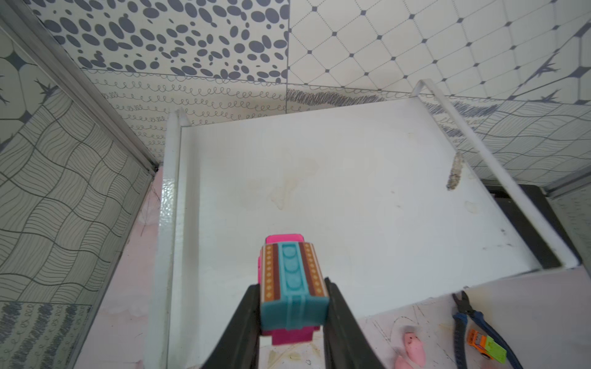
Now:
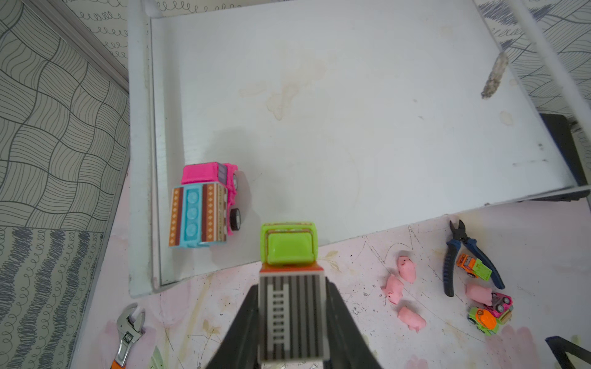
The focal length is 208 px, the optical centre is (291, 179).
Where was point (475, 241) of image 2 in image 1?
[481, 314]
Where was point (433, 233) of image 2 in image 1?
[437, 305]
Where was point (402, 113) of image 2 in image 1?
[383, 203]
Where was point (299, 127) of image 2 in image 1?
[297, 216]
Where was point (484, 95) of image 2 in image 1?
[449, 187]
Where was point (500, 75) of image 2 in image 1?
[459, 170]
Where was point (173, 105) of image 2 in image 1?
[193, 197]
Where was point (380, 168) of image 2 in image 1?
[368, 253]
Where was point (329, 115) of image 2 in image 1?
[322, 205]
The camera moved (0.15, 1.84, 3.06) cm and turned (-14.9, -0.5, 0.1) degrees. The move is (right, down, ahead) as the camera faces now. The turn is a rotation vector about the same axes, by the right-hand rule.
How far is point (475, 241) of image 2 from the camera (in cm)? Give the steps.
In image 1: (481, 314)
Lens distortion: small, but non-square pixels can throw off triangulation
Depth ≈ 44.8 cm
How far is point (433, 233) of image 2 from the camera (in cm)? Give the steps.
In image 1: (437, 305)
Lens distortion: small, but non-square pixels can throw off triangulation
Depth ≈ 47.0 cm
